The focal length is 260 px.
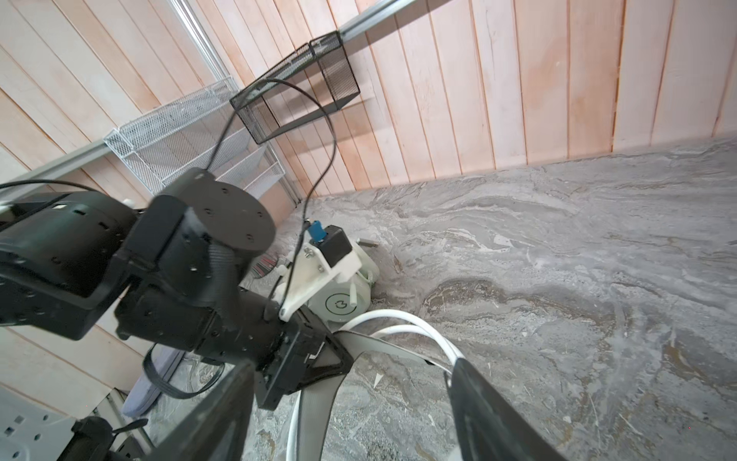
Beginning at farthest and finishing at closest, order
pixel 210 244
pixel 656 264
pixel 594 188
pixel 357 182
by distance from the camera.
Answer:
pixel 357 182 > pixel 594 188 > pixel 656 264 > pixel 210 244

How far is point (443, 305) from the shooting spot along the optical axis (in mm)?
396

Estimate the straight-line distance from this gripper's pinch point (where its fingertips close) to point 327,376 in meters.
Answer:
0.192

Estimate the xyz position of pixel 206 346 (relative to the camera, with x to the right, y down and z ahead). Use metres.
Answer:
(-0.110, 0.087, 0.198)

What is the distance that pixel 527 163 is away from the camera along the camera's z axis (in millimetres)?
589

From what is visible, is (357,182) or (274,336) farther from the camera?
(357,182)

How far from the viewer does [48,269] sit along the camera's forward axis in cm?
14.2

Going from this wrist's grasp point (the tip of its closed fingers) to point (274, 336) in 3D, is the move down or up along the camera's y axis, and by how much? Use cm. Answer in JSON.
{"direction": "down", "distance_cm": 3.9}

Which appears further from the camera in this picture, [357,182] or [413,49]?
[357,182]

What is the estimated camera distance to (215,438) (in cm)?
7.0

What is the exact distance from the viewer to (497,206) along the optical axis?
50.4cm

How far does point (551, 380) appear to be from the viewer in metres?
0.275

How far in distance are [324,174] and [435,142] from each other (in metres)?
0.377

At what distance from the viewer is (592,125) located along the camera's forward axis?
0.496 metres

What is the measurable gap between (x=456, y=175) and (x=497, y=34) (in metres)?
0.293

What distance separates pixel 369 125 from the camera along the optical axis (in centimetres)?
72.8

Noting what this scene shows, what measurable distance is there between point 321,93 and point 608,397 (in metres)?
0.778

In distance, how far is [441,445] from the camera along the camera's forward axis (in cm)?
27.5

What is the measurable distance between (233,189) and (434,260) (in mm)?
384

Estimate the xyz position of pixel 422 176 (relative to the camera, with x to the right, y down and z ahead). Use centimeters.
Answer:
(20.5, -13.0, 74.0)

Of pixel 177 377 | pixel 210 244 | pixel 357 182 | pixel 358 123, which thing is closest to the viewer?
pixel 210 244

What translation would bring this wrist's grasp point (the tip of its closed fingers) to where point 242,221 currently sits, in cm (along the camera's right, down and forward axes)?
(-7.0, -5.3, 7.5)

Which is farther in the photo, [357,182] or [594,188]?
[357,182]

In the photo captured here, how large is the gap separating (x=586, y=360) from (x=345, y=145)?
0.700 metres

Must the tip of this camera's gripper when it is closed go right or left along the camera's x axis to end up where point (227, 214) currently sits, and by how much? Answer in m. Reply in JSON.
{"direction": "left", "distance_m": 0.077}

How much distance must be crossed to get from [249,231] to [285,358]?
0.101m

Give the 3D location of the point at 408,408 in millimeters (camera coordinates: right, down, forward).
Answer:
(72, 210, 315)
